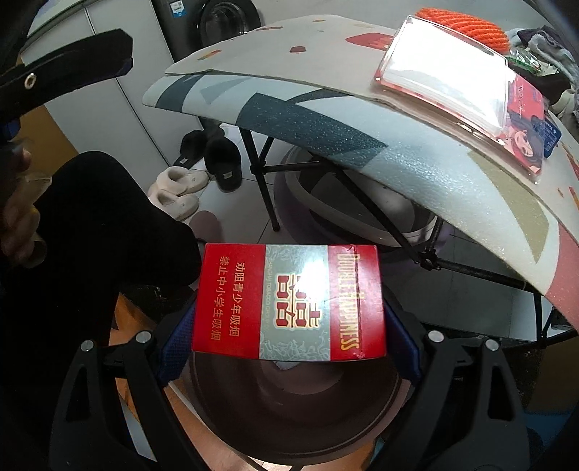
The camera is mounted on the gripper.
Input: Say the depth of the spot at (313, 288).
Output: 0.096 meters.
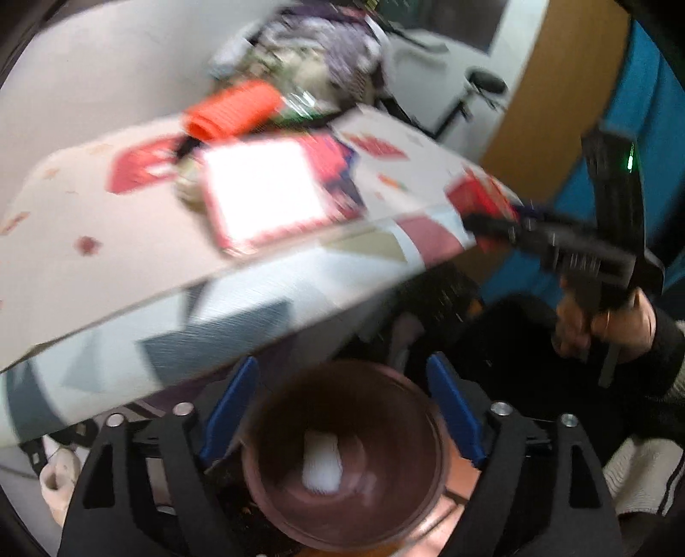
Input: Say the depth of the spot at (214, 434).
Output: 0.069 meters.
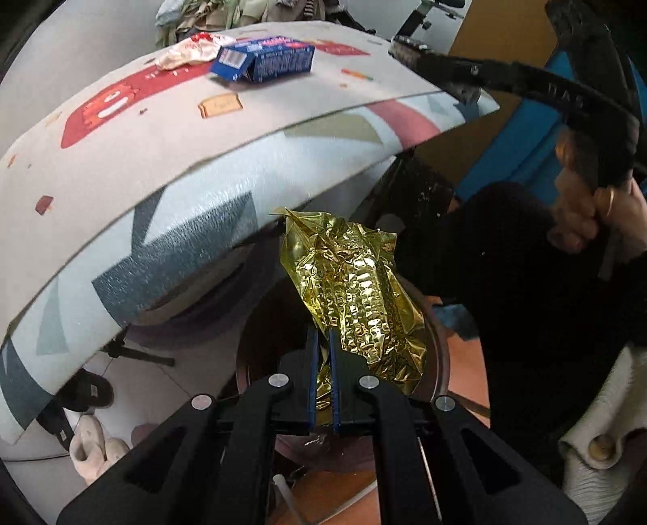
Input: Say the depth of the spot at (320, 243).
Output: 0.132 meters.
